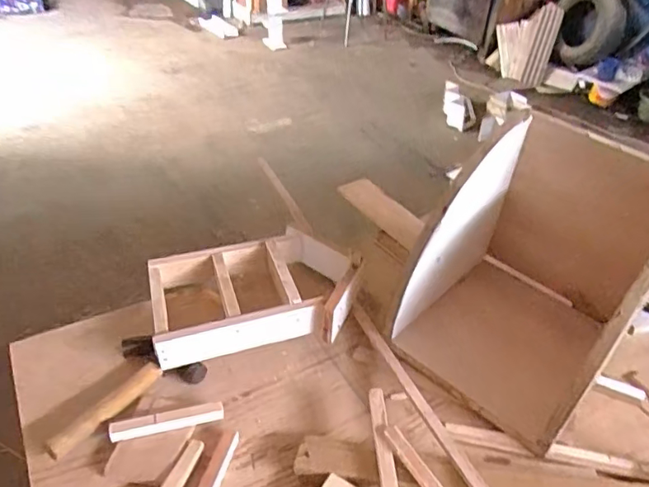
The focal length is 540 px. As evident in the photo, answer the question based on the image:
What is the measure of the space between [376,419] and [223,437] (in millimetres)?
200

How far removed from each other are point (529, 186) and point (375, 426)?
504 mm

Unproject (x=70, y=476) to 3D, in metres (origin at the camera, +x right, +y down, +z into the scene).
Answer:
(-0.318, 0.292, 0.692)

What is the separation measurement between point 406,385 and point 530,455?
0.616ft

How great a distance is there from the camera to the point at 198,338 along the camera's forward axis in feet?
2.560

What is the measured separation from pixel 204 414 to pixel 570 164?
0.682m

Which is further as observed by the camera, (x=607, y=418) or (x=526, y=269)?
(x=526, y=269)

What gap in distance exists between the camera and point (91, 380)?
2.653 ft

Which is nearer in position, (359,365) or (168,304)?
(359,365)

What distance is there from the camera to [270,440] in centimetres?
73.1

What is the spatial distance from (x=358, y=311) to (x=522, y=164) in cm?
37.6

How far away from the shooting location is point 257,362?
2.701ft

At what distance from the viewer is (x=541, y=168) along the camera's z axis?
2.959 ft

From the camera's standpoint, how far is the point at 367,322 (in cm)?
90.6

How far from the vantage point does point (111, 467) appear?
68.8cm

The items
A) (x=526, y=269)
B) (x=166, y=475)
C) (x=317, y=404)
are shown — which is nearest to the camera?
(x=166, y=475)

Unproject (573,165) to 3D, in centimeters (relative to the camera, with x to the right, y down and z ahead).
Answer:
(40.9, -12.8, 87.0)

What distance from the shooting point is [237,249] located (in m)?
0.958

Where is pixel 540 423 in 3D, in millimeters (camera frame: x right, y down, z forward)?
(287, 240, 707)

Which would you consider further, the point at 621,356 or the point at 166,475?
the point at 621,356

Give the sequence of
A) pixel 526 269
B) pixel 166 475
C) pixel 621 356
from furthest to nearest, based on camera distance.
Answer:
pixel 526 269, pixel 621 356, pixel 166 475

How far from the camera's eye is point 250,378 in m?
0.812

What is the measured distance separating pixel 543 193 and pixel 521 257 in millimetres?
139
